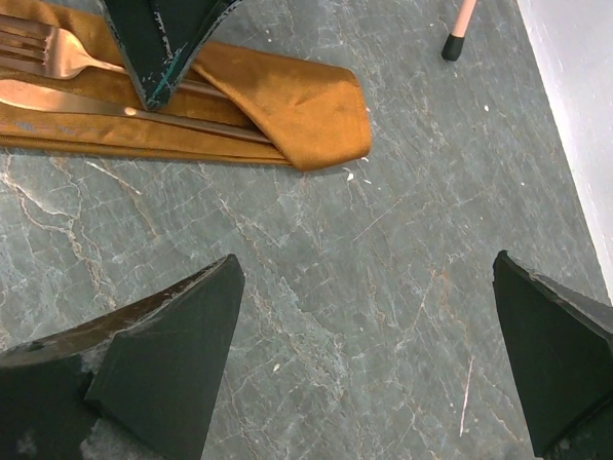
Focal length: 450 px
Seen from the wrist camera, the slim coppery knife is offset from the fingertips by 7.1 inches to the left.
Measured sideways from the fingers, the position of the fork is 6.7 inches to the left.
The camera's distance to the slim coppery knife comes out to 9.0 inches.
